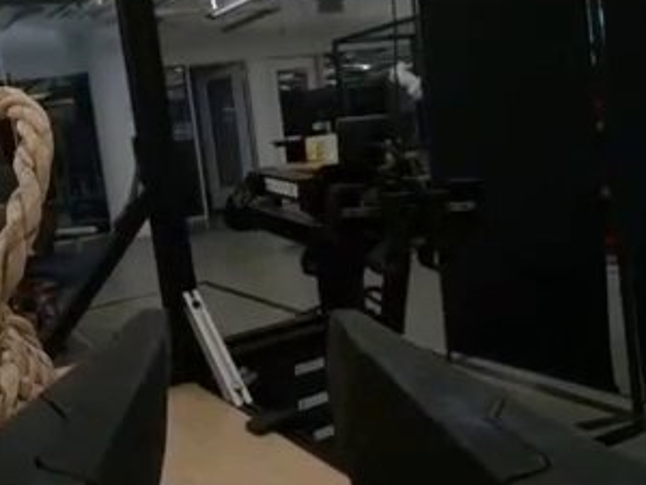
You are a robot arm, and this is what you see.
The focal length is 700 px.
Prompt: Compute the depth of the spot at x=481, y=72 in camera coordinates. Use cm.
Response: 327 cm

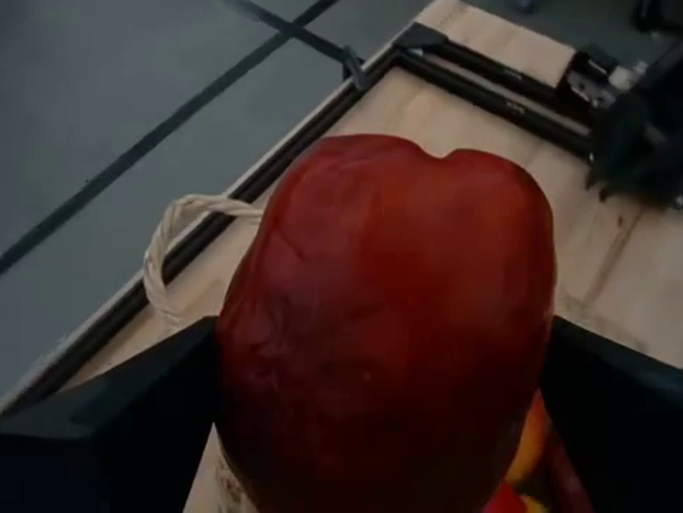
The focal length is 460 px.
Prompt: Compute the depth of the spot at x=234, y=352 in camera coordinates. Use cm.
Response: 9 cm

